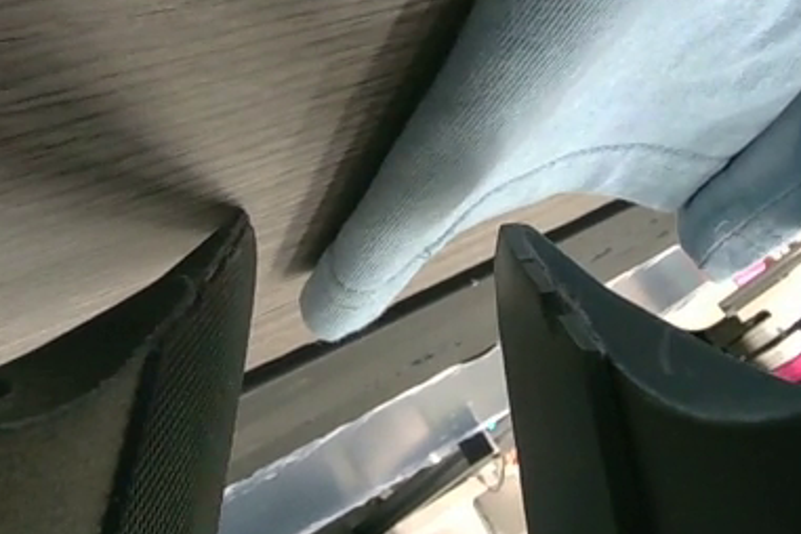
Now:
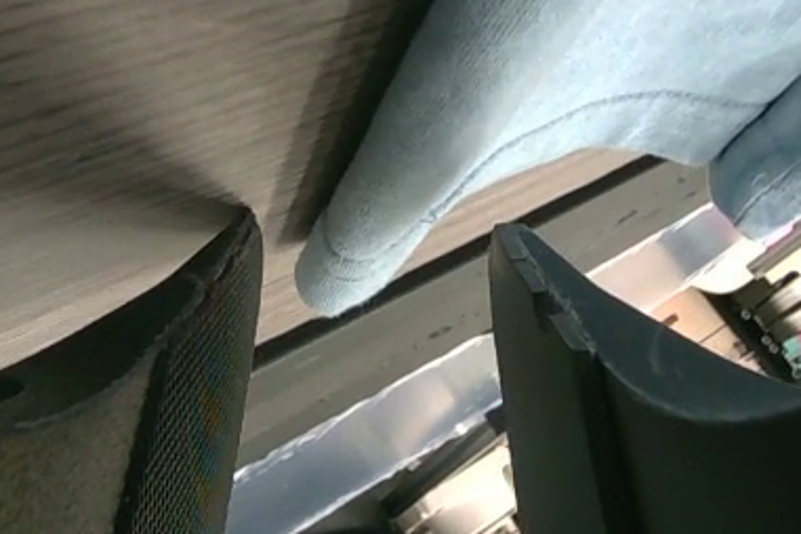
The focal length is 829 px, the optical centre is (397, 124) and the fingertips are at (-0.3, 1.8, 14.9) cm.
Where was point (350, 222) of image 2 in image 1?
[355, 256]
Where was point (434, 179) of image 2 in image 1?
[431, 221]
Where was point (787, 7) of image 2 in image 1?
[747, 74]
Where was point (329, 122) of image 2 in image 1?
[340, 168]
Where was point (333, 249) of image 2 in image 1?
[338, 279]
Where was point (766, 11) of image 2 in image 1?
[729, 77]
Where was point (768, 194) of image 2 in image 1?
[730, 240]
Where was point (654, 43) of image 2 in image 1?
[629, 102]
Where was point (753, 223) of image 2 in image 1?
[716, 266]
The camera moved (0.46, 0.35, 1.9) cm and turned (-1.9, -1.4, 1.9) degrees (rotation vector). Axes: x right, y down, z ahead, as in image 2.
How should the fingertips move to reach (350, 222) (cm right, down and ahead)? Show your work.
Same point in image 1: (355, 256)
Lens distortion: small
Without the rotation = (355, 256) rotated by (1.9, 1.4, -1.9) degrees = (379, 229)
Disparity in x = 379 − 350 = 29 px
Pixels from centre = 379 − 397 = -18 px
Depth = (focal length × move right − pixels from centre × move ahead) / disparity = (829 × 0.46 − (-18) × 1.9) / 29 = (381.34 − (-34.2)) / 29 = 415.54 / 29 = 14.3 cm
Right of the camera = (x − centre x) × depth / focal length = (350 − 397) × 14.3 / 829 = -0.8 cm
Down from the camera = (y − centre y) × depth / focal length = (222 − 124) × 14.3 / 829 = 1.7 cm
Offset = (right, down, depth) − fingertips = (-0.8, 1.7, 14.3) − (-0.3, 1.8, 14.9) = (-0.5, -0.1, -0.6) cm
Would closing now pinch that exact spot? yes
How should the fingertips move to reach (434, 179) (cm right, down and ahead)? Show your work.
Same point in image 1: (431, 221)
Lens distortion: small
Without the rotation = (431, 221) rotated by (1.9, 1.4, -1.9) degrees = (454, 192)
Disparity in x = 454 − 434 = 20 px
Pixels from centre = 454 − 397 = 57 px
Depth = (focal length × move right − pixels from centre × move ahead) / disparity = (829 × 0.46 − 57 × 1.9) / 20 = (381.34 − 108.3) / 20 = 273.04 / 20 = 13.7 cm
Right of the camera = (x − centre x) × depth / focal length = (434 − 397) × 13.7 / 829 = 0.6 cm
Down from the camera = (y − centre y) × depth / focal length = (179 − 124) × 13.7 / 829 = 0.9 cm
Offset = (right, down, depth) − fingertips = (0.6, 0.9, 13.7) − (-0.3, 1.8, 14.9) = (0.9, -0.9, -1.2) cm
Would closing now pinch that exact spot? maybe
